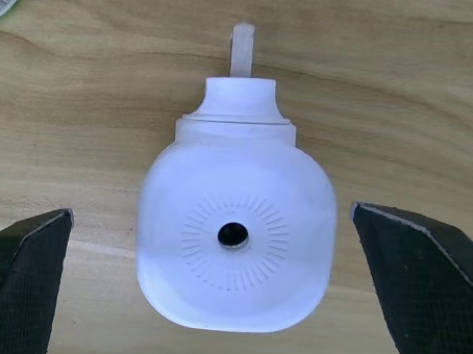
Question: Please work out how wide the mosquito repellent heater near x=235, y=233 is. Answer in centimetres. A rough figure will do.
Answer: about 4 cm

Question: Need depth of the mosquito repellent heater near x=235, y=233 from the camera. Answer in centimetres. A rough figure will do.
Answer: about 10 cm

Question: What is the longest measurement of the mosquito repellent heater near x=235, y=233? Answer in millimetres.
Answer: about 90 mm

